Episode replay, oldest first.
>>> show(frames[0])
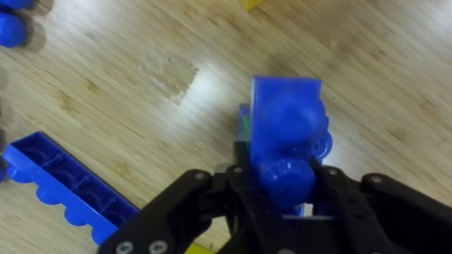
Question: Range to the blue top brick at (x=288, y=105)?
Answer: 107 mm

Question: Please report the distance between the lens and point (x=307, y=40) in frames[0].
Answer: 212 mm

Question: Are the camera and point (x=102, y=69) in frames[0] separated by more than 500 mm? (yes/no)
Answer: No

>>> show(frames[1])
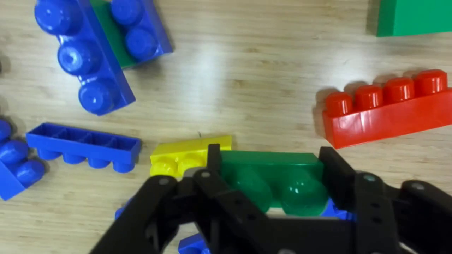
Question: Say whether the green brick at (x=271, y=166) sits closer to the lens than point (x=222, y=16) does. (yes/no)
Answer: Yes

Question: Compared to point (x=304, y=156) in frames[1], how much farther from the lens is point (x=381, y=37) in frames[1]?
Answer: 117 mm

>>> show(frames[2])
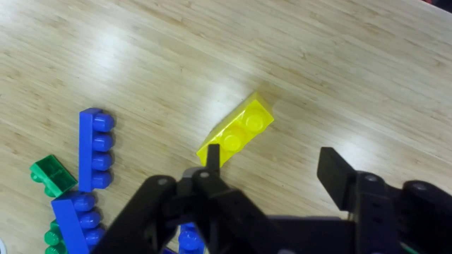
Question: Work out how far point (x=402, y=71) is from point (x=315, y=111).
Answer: 113 mm

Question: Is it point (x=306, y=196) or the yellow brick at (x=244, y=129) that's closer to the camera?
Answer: The yellow brick at (x=244, y=129)

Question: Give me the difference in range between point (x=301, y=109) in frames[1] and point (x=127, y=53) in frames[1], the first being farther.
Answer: 62 mm

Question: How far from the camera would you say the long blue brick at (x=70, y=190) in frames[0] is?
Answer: 225 mm

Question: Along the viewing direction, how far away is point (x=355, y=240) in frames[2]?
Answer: 83 mm

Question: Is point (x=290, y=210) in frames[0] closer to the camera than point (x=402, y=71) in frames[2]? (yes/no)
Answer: Yes

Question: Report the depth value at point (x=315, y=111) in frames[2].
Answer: 347 mm

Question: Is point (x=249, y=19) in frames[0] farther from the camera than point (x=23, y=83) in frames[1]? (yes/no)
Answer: No

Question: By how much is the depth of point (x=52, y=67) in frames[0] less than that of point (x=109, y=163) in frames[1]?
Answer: 99 mm

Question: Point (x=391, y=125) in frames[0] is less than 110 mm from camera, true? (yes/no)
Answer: No

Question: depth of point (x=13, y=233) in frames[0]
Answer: 278 mm

